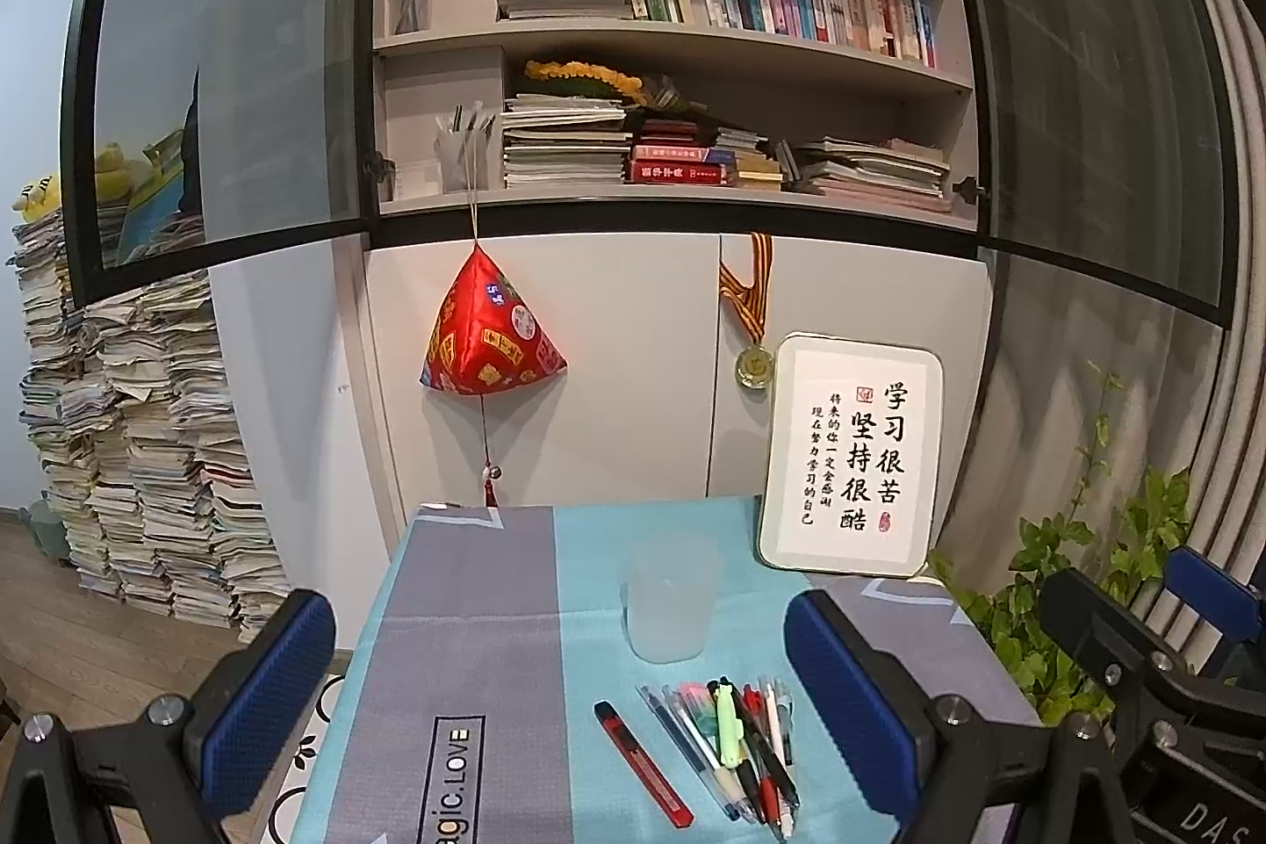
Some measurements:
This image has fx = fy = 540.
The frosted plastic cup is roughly 7.3 cm across.
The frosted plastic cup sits 40.2 cm from the camera.
